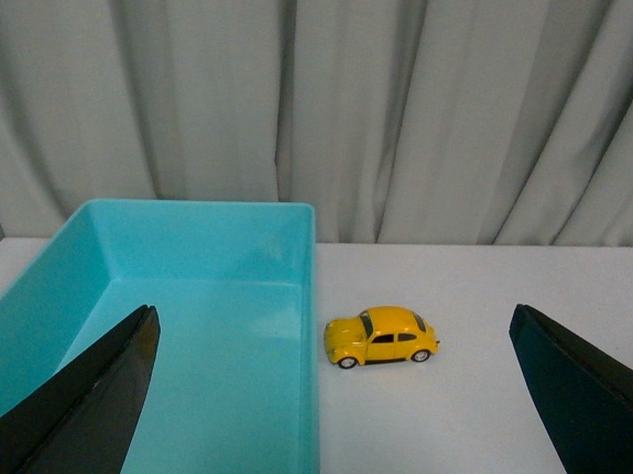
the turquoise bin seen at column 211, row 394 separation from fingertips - 31cm
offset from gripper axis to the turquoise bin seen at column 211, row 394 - left by 7cm, down by 25cm
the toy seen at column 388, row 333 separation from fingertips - 31cm
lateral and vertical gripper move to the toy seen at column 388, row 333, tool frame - right by 8cm, down by 21cm
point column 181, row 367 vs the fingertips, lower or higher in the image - lower
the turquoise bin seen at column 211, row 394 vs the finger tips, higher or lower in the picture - lower
